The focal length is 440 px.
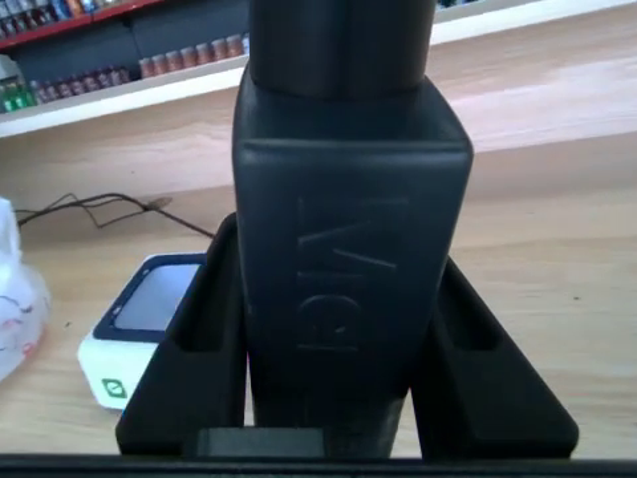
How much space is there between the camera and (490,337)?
86 mm

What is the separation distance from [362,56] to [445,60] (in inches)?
20.33

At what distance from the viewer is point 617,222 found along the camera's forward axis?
1.283 ft

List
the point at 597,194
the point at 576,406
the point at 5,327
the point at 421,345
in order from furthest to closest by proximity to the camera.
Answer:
1. the point at 597,194
2. the point at 5,327
3. the point at 576,406
4. the point at 421,345

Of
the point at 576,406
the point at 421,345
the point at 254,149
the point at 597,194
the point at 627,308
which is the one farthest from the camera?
the point at 597,194

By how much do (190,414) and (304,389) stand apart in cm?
2.9

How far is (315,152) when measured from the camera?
0.061m

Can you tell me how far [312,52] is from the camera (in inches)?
2.55

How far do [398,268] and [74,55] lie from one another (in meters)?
2.603

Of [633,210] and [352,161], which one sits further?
[633,210]

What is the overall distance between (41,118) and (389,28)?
0.634 metres

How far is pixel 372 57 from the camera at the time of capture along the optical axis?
0.215 feet

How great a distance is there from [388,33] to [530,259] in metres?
0.351

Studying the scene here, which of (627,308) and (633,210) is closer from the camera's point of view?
(627,308)

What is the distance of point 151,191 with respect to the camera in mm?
702

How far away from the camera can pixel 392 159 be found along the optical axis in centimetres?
6.1

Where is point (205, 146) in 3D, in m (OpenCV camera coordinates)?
(-0.170, -0.137, 0.643)

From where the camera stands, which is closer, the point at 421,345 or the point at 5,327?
the point at 421,345

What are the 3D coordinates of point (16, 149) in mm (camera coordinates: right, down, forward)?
(-511, -152, 703)

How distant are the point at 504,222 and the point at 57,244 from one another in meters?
0.587

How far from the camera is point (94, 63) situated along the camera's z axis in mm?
2165

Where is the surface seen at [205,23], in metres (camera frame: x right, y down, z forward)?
(-0.532, -1.006, 2.003)

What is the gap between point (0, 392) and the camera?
14.05 inches
